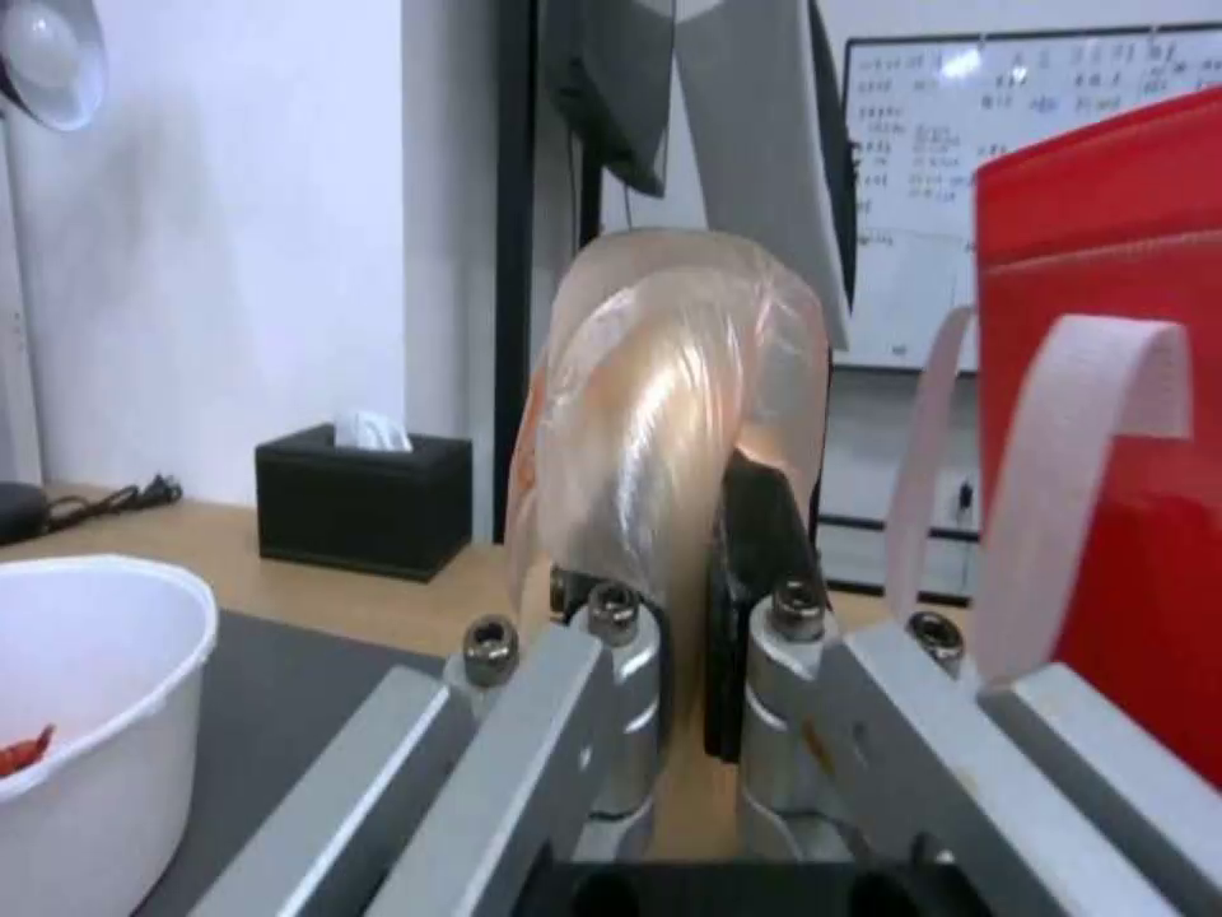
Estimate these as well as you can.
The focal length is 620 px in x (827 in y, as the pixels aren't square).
- What is the Euclidean distance between the white bowl near (108,638) and the black tissue box near (363,511)?
- 10.7 in
- Which is nearer to the camera, would you say: the black tissue box or the white bowl?
- the white bowl
- The black tissue box — real length?
- 8.9 in
